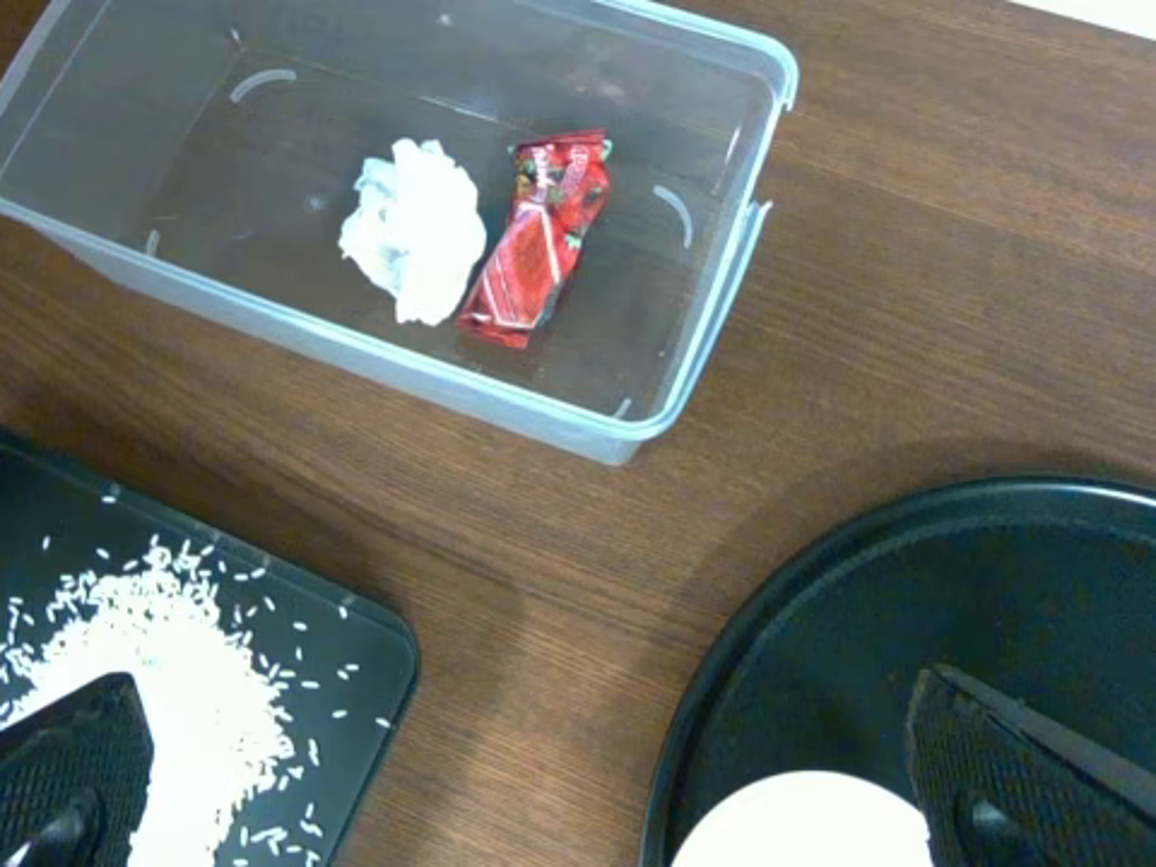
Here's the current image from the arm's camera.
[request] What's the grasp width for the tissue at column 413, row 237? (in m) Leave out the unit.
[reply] 0.067
